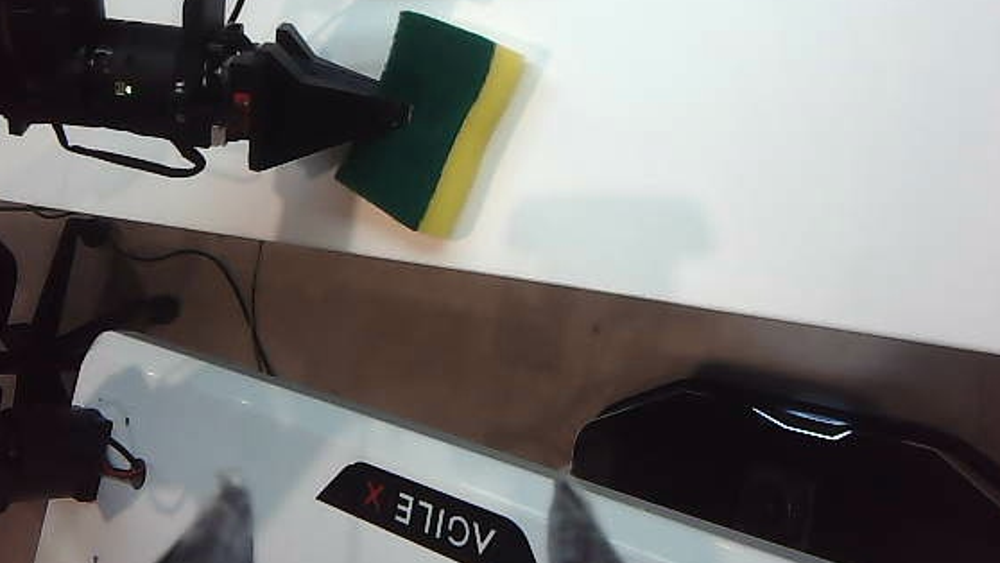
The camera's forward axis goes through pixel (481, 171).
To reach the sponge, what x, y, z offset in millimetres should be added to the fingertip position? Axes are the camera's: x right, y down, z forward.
(-3, -83, 314)
